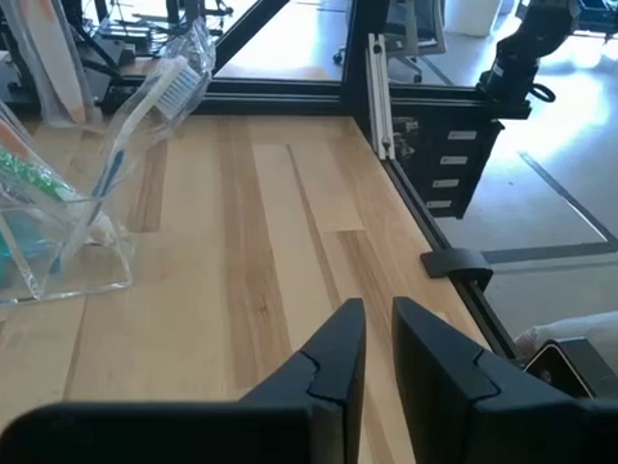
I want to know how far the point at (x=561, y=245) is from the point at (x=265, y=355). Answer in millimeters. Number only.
1829
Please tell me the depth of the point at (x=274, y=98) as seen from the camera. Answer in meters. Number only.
0.538
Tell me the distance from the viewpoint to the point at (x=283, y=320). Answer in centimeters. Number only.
29.7
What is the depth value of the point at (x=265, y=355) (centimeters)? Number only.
27.5
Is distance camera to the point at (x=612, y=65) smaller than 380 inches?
Yep
